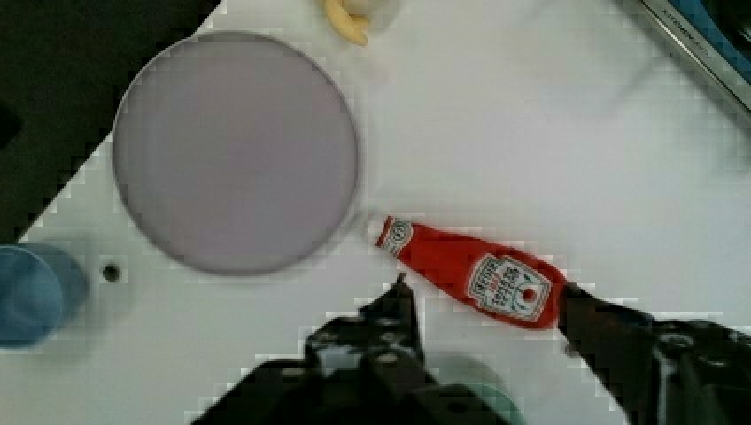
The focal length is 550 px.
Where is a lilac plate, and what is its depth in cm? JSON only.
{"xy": [234, 151], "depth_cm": 55.1}
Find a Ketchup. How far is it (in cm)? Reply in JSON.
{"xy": [470, 273], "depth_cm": 52.9}
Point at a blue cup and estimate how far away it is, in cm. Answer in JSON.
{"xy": [30, 293], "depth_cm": 54.0}
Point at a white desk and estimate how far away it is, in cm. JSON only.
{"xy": [532, 133], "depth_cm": 56.8}
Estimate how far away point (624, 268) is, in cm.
56.6
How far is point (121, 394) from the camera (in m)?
0.56
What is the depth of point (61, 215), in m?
0.56
